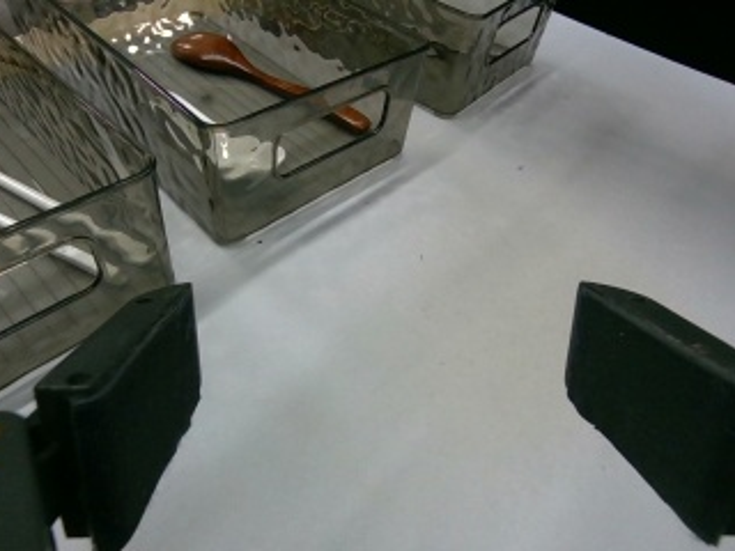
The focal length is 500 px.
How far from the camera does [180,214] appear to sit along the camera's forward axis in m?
0.281

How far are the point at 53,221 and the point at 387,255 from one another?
166 mm

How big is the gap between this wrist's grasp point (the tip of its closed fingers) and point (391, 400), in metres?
0.122

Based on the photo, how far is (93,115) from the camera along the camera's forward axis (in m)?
0.212

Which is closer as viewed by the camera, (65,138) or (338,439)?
(338,439)

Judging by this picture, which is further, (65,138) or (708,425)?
(65,138)

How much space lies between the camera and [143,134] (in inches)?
10.56

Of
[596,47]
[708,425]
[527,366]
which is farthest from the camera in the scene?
[596,47]

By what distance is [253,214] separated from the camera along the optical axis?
0.265 meters

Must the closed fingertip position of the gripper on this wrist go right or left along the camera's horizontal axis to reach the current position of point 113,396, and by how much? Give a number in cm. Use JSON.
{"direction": "left", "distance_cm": 3.7}

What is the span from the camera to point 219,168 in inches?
9.01

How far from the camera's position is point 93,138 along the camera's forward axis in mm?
226

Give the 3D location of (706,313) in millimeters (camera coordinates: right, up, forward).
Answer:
(191, -21, 289)

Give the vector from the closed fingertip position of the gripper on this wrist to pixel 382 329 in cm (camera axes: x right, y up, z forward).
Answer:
(0.3, -1.9, 13.6)

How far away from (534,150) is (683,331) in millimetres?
319

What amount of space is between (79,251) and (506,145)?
0.289 m

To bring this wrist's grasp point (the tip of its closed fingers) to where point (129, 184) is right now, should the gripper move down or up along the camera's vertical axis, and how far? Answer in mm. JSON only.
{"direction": "up", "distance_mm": 42}

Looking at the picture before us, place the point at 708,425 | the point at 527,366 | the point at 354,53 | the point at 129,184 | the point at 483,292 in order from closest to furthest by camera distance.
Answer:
the point at 708,425
the point at 129,184
the point at 527,366
the point at 483,292
the point at 354,53

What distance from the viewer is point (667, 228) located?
333 millimetres

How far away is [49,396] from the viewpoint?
6.0cm

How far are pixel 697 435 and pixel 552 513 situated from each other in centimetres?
15.5

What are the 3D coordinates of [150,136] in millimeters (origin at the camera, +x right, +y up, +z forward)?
(-117, 75, 262)

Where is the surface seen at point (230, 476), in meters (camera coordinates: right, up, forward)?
(-0.054, -0.080, 0.194)

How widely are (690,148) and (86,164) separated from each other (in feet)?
1.415

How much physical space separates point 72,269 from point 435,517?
0.205 m

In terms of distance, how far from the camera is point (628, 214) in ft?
1.106

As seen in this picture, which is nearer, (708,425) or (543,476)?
(708,425)
